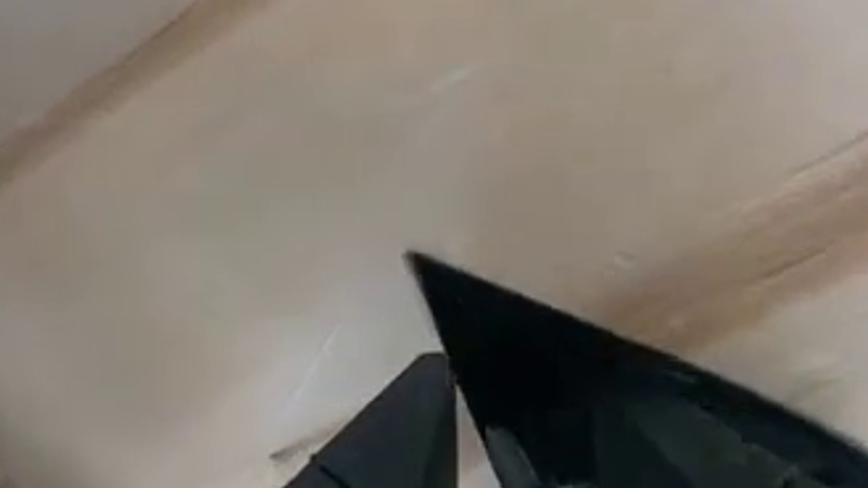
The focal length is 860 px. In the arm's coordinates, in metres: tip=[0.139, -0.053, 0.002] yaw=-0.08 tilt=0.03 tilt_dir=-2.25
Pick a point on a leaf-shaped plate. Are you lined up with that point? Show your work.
Leaf-shaped plate: at (521, 354)
Where the gripper would land: (530, 385)
Gap right in the picture ~ 0.000 m
Gap up in the picture ~ 0.003 m
Picture right, in the arm's axes = (cos(yaw), sin(yaw)) = (cos(-0.08), sin(-0.08)) = (0.997, -0.080)
Picture up, in the arm's axes = (-sin(yaw), cos(yaw)) = (0.080, 0.997)
Move = gap right * picture right + gap up * picture up = 0.000 * (0.997, -0.080) + 0.003 * (0.080, 0.997) = (0.000, 0.003) m
Goal = tip + move = (0.139, -0.053) + (0.000, 0.003) = (0.139, -0.050) m
Length of the move = sqrt(0.000**2 + 0.003**2) = 0.003 m
Lined up (within 0.02 m)? 0.003 < 0.02, so yes
